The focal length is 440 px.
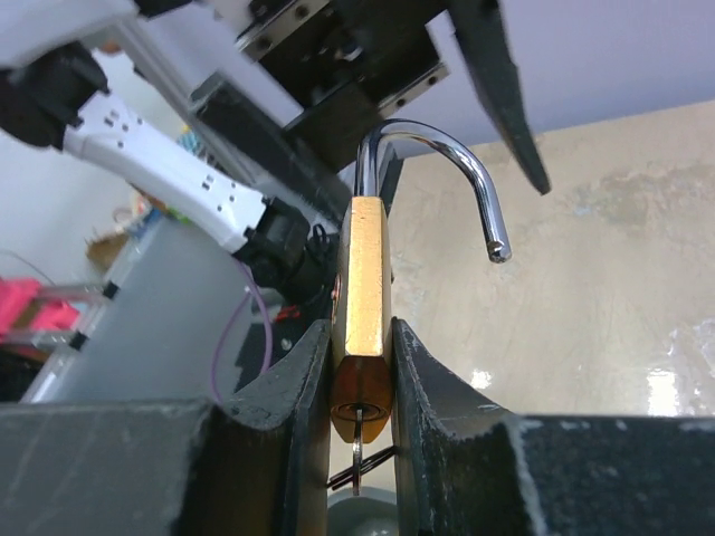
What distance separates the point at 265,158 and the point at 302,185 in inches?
0.80

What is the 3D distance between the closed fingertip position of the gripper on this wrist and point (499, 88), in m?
0.115

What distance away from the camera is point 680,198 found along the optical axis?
0.456 metres

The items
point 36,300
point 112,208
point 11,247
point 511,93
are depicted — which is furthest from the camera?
point 112,208

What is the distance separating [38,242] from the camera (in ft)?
6.733

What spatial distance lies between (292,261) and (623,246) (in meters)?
0.359

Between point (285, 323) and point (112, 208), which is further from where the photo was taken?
point (112, 208)

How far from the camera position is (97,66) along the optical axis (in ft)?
1.356

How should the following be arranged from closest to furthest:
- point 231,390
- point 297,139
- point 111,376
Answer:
point 297,139
point 231,390
point 111,376

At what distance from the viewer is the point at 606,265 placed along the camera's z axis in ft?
1.474

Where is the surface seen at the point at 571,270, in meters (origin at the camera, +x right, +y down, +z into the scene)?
(0.217, -0.004, 0.463)

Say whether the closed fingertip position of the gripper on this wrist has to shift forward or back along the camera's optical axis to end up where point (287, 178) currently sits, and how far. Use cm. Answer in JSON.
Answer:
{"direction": "forward", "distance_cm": 5.3}

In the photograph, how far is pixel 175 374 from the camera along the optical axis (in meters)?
0.626

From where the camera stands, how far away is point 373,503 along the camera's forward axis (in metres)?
0.358

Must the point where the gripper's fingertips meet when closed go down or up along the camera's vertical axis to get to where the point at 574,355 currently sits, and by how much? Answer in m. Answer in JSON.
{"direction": "down", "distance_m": 0.058}

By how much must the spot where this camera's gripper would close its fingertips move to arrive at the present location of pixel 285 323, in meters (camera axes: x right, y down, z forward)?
(-0.107, 0.047, 0.438)

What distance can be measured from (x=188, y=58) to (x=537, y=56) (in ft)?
1.720

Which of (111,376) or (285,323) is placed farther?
(111,376)

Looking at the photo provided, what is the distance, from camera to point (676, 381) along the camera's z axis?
0.362m

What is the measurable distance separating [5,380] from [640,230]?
41.84 inches

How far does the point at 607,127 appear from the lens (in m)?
0.558

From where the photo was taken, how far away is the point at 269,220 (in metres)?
0.501

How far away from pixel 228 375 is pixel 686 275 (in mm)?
530

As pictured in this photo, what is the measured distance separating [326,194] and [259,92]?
0.581m

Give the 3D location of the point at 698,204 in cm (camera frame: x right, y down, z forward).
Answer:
(34.0, -7.1, 44.3)

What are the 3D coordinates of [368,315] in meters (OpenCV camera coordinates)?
(0.000, 0.010, 0.112)
